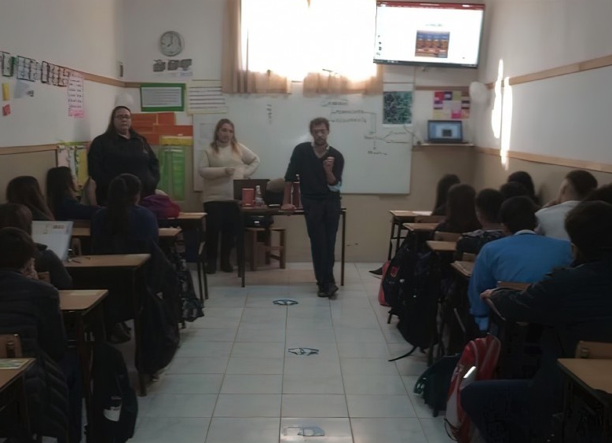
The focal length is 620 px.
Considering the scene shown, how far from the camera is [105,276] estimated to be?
11.3 feet

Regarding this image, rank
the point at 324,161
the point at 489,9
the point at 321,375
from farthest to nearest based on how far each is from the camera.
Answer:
the point at 489,9
the point at 324,161
the point at 321,375

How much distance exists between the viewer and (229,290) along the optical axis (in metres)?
5.78

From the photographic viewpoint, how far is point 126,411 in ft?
8.91

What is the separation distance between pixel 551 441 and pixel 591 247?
0.68m

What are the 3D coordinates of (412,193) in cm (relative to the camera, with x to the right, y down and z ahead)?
(119, -31, 694)

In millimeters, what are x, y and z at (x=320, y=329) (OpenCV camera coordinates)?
(106, 808, 4646)

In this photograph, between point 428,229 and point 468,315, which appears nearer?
point 468,315

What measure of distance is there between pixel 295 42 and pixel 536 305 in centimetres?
512

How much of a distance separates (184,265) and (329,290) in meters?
1.59

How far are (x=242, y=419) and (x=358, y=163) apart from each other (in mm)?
4161

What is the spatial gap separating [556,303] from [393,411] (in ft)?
4.66

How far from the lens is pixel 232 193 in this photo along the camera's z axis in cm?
649

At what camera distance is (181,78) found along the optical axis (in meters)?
6.68

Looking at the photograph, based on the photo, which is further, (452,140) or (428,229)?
(452,140)

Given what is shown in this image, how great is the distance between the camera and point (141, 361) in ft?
11.3

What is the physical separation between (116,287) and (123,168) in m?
1.77

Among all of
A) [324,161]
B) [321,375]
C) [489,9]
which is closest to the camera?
[321,375]

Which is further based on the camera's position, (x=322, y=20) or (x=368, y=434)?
(x=322, y=20)

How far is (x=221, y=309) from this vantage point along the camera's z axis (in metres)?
5.13

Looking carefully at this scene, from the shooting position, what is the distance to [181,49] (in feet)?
21.9

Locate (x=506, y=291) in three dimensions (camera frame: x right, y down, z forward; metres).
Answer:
(0.74, 0.26, 2.30)

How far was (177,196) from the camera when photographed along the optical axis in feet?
22.5
